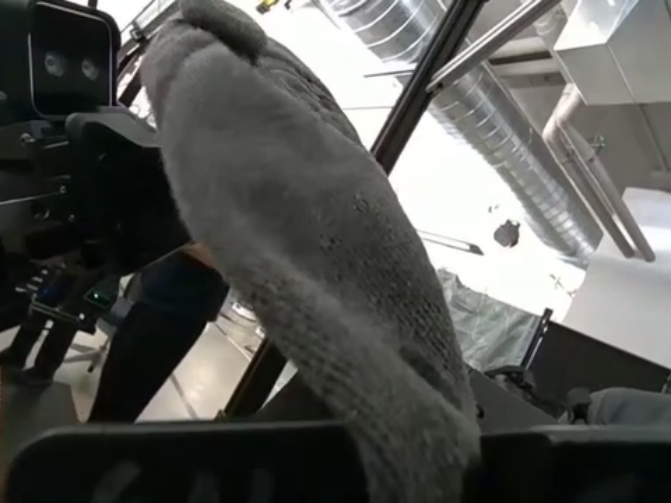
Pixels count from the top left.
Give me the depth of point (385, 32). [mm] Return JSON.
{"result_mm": 2459}
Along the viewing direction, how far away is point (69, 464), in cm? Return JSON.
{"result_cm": 3.5}
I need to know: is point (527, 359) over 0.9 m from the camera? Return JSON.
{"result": true}
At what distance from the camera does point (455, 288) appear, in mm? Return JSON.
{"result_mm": 2539}
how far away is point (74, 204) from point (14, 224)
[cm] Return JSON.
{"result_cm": 2.1}
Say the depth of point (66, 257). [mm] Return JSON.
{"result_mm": 175}
